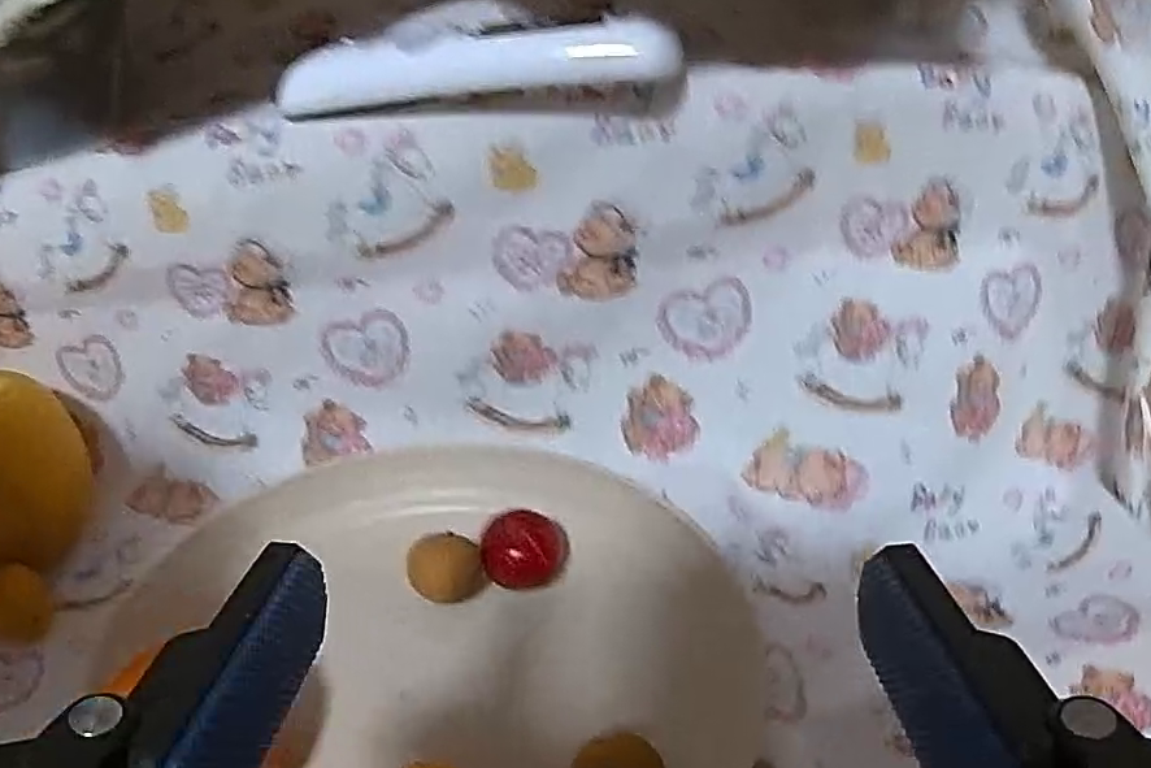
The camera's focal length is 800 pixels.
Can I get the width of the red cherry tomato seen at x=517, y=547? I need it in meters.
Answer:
Close to 0.028 m.
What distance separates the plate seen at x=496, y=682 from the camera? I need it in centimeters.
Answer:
Its depth is about 21.6 cm.
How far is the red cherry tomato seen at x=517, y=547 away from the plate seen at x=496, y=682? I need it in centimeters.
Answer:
That's roughly 4.5 cm.
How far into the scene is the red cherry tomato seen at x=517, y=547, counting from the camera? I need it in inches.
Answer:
9.6 in from the camera.
